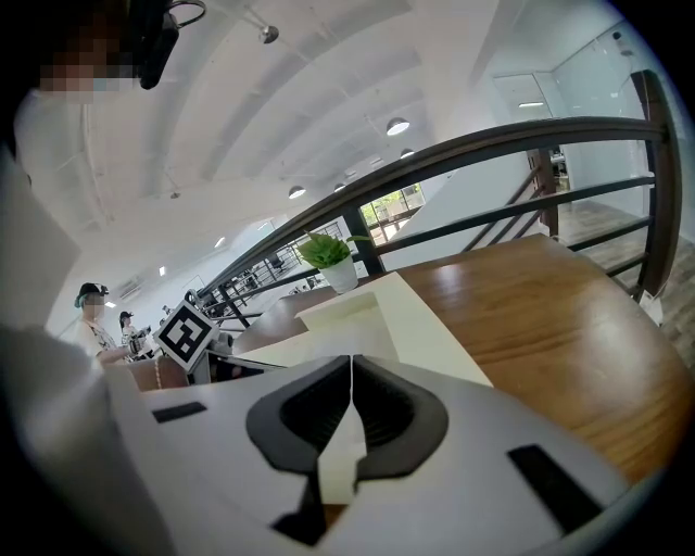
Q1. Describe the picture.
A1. A fisheye view over a gripper shows a wooden table with a pale yellow item and a potted plant, beside a dark railing in a bright white room with people in the background.

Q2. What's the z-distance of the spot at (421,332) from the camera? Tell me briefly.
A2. I'd estimate 0.16 m.

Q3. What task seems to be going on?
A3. A gripper seems to be handling a pale yellow sheet or folded piece on a wooden table.

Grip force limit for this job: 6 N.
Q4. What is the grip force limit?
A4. 6 N

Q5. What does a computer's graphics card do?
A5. It processes and produces the images shown on the screen.

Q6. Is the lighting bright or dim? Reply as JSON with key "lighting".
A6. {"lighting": "bright"}

